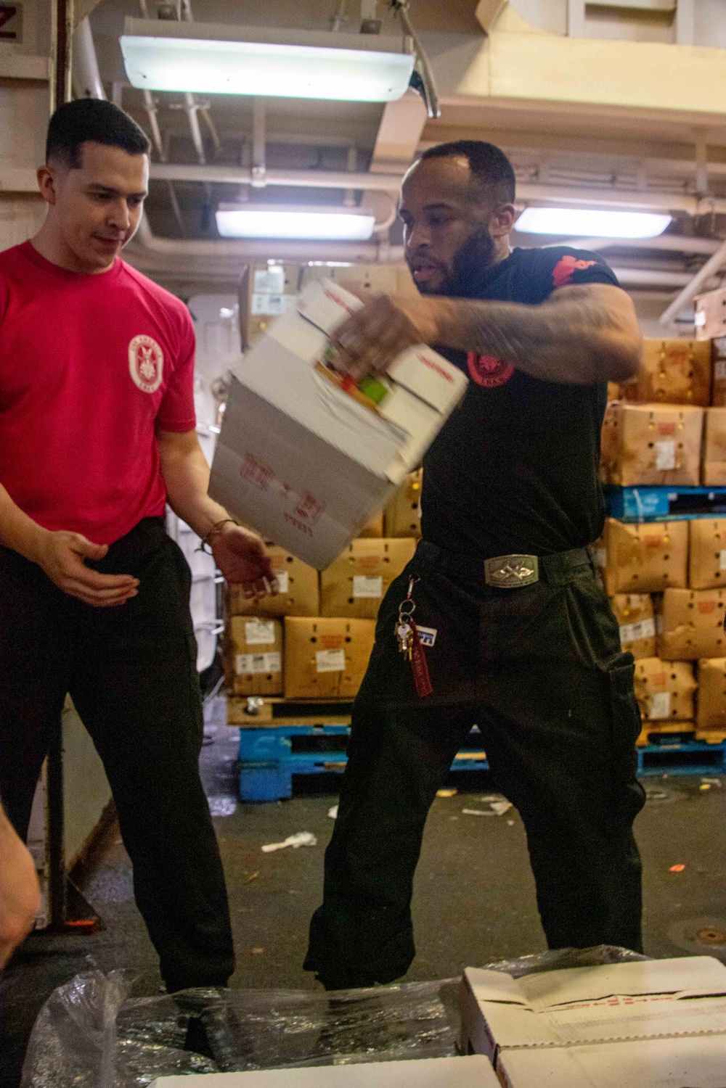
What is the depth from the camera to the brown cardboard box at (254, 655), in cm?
384.8
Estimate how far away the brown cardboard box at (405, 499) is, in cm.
390.6
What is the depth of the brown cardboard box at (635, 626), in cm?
408.6
